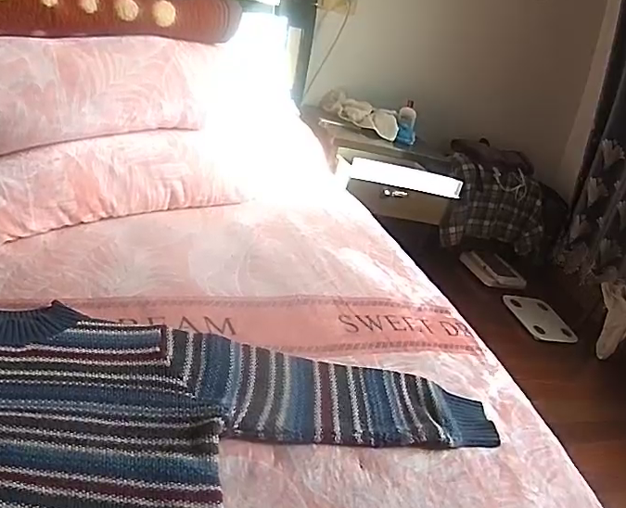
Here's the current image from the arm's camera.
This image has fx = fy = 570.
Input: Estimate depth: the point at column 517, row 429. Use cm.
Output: 78.5 cm
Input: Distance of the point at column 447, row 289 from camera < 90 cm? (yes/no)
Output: no
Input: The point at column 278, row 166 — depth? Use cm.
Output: 142.6 cm
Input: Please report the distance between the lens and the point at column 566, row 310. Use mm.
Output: 2446 mm
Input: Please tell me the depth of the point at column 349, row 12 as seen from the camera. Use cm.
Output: 215.3 cm
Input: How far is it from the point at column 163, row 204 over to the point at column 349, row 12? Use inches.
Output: 58.3 in
